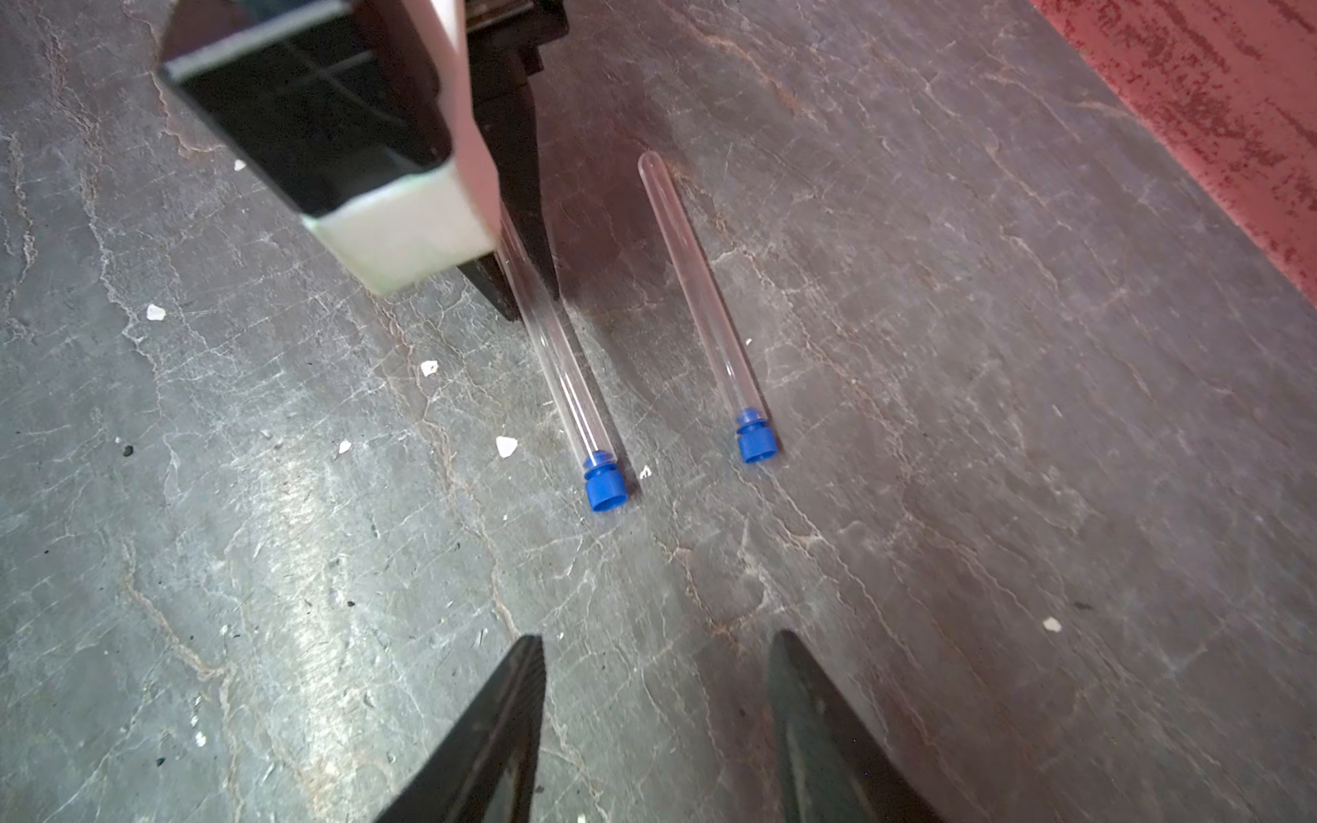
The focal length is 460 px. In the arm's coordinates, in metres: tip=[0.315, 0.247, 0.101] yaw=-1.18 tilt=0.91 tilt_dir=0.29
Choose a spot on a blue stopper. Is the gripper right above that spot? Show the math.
Blue stopper: pixel (606, 484)
Spot straight below the gripper: (623, 656)
Error right in the image ≈ -0.010 m
Error up in the image ≈ 0.056 m
Image right, in the arm's axes = (cos(yaw), sin(yaw)) = (cos(-1.18), sin(-1.18)) = (0.381, -0.925)
Image up, in the arm's axes = (-sin(yaw), cos(yaw)) = (0.925, 0.381)
Move = error right × image right + error up × image up = -0.010 × (0.381, -0.925) + 0.056 × (0.925, 0.381) = (0.048, 0.031) m
New position = tip + move = (0.315, 0.247) + (0.048, 0.031) = (0.363, 0.278) m
Distance to move = √(0.048² + 0.031²) = 0.057 m
Lined up (within 0.02 m)? 0.057 ≥ 0.02, so no
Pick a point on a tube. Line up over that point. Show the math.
Tube: pixel (756, 438)
Spot straight below the gripper: (623, 656)
Error right in the image ≈ 0.051 m
Error up in the image ≈ 0.077 m
Image right, in the arm's axes = (cos(yaw), sin(yaw)) = (cos(-1.18), sin(-1.18)) = (0.381, -0.925)
Image up, in the arm's axes = (-sin(yaw), cos(yaw)) = (0.925, 0.381)
Move = error right × image right + error up × image up = 0.051 × (0.381, -0.925) + 0.077 × (0.925, 0.381) = (0.091, -0.018) m
New position = tip + move = (0.315, 0.247) + (0.091, -0.018) = (0.406, 0.229) m
Distance to move = √(0.091² + (-0.018)²) = 0.093 m
Lined up before moving (within 0.02 m)? 0.093 ≥ 0.02, so no
